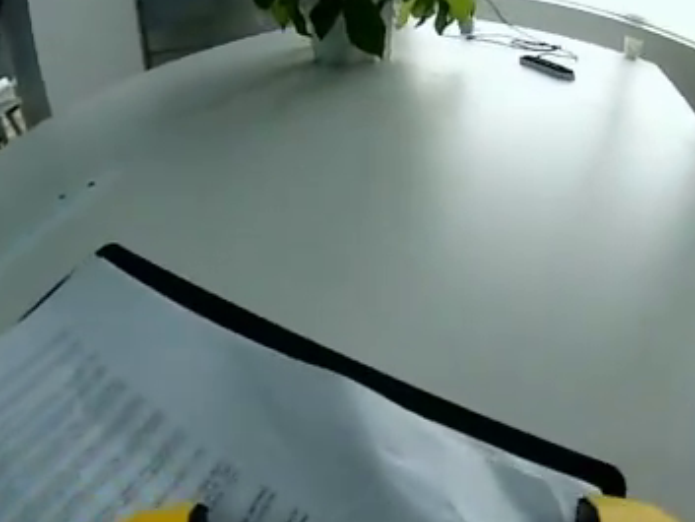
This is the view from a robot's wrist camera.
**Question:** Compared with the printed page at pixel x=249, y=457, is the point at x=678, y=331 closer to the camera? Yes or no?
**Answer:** no

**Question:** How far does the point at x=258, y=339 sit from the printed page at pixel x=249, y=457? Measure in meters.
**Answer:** 0.06 meters

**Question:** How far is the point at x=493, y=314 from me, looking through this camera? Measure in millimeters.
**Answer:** 186 millimeters

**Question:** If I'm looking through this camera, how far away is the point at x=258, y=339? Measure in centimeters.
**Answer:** 18 centimeters

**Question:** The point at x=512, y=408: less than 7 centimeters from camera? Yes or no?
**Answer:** no

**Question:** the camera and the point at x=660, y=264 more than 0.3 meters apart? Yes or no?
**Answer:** no

